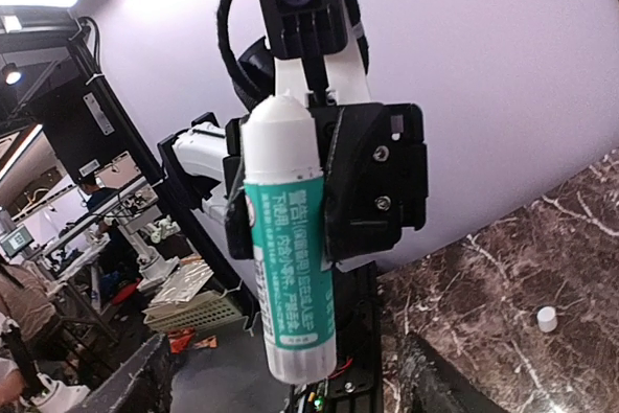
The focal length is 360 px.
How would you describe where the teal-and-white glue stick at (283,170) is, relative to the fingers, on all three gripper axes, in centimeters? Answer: Move the gripper 0.1 cm left, 4.9 cm up and 1.9 cm forward.
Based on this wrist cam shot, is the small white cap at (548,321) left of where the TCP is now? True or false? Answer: False.
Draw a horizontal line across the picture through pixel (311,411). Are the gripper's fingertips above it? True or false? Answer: True.
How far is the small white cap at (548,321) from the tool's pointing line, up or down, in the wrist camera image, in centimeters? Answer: Approximately 20.8 cm down.
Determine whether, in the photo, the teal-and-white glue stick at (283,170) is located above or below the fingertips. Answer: In the photo, the teal-and-white glue stick at (283,170) is above the fingertips.
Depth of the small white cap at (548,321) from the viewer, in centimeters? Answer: Around 31.7 cm.
